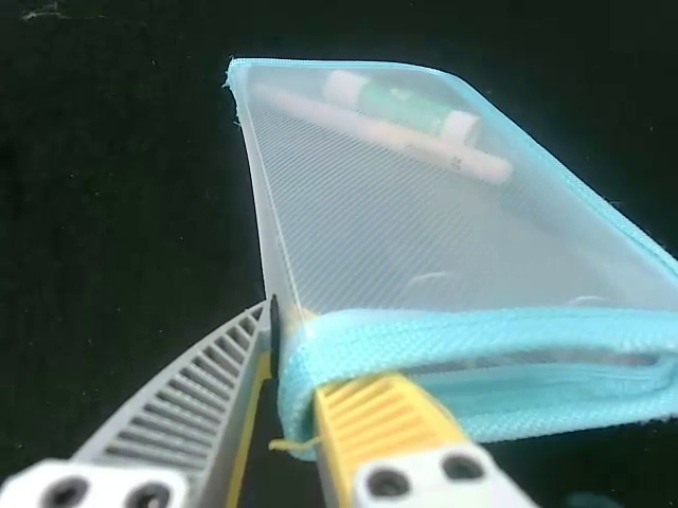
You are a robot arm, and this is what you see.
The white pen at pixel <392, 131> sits twenty-five centimetres from the camera.
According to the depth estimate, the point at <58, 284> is twenty-four centimetres from the camera.
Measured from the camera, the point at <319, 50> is twenty-eight centimetres away.
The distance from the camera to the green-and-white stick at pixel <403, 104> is twenty-six centimetres.
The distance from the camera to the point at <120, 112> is twenty-six centimetres.
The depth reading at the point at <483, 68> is twenty-nine centimetres.
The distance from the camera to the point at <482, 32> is thirty centimetres.
